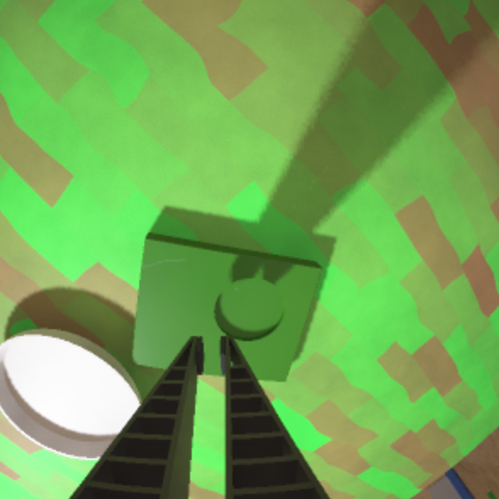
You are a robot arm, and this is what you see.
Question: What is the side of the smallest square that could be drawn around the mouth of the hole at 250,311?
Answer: 1.4 in

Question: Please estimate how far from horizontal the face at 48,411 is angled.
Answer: 0°

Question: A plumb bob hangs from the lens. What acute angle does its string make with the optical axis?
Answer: 19°

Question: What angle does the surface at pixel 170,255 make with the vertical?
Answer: 90°

